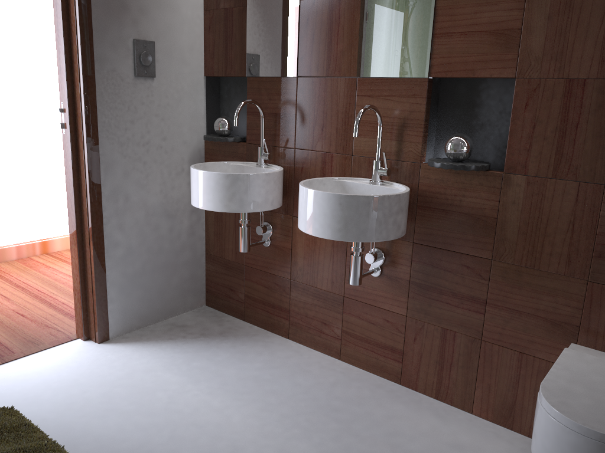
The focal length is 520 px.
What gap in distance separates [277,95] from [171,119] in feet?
1.89

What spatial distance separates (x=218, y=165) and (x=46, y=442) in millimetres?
1631

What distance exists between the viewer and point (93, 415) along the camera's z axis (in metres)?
1.96

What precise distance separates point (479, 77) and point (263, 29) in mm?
1050

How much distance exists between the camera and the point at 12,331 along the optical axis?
8.49 feet

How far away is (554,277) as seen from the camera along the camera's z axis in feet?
5.82

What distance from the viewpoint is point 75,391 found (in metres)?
2.10

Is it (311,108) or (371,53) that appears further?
(311,108)

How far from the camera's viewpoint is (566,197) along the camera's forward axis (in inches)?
67.3

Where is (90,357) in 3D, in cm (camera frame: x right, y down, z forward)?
(-96, 60, 238)

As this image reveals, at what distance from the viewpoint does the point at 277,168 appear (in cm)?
244

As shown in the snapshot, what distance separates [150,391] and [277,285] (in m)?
0.79

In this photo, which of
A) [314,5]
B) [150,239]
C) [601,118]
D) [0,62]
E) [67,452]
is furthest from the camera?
[0,62]

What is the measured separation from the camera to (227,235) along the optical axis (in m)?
2.79

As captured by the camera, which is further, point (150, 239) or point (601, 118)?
point (150, 239)

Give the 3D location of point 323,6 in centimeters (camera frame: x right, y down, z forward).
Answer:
(9, -92, 218)

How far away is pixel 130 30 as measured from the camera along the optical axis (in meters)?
2.35

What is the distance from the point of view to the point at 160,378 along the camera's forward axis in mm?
2222

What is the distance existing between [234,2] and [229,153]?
72 cm

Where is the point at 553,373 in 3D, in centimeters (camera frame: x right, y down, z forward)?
(73, 42, 151)

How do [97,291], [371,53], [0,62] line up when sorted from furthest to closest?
[0,62] > [97,291] > [371,53]

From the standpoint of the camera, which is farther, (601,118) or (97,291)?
(97,291)

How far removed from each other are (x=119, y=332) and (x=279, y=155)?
1.18 meters
